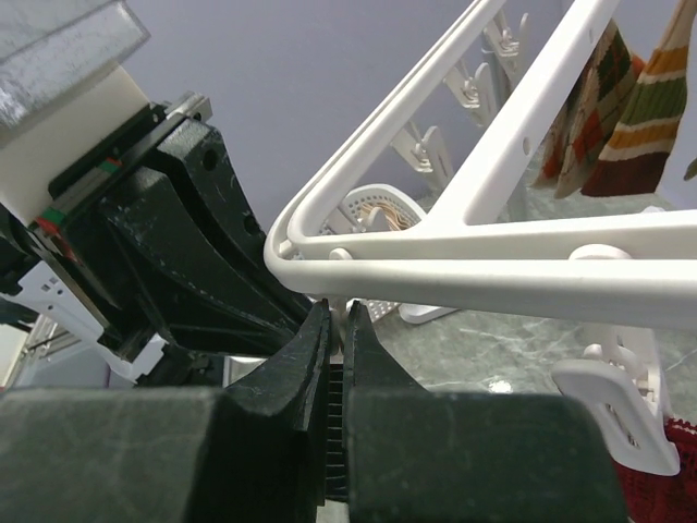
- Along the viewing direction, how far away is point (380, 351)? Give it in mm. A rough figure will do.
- 98 mm
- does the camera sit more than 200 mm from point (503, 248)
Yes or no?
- No
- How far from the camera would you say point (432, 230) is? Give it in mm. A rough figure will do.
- 121 mm
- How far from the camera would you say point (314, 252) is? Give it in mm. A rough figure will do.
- 151 mm
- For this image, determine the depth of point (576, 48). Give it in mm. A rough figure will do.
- 181 mm
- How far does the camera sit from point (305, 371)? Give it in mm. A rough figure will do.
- 87 mm
